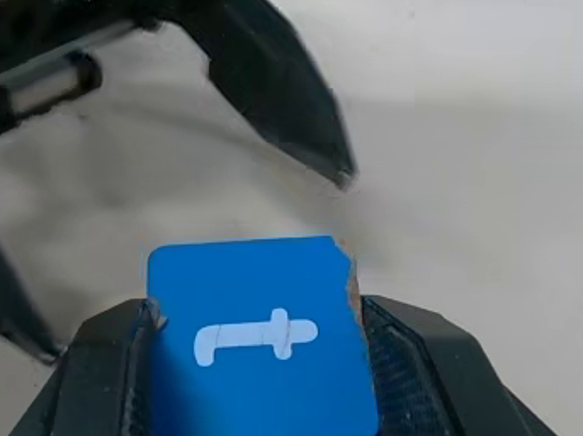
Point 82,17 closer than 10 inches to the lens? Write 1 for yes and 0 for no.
1
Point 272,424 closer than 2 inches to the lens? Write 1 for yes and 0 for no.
0
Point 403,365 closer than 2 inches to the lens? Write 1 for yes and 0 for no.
0
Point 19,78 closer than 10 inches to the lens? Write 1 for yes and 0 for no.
1
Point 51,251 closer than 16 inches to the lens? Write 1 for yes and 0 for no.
1
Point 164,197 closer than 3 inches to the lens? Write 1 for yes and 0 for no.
0
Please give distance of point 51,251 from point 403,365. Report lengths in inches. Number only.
5.4
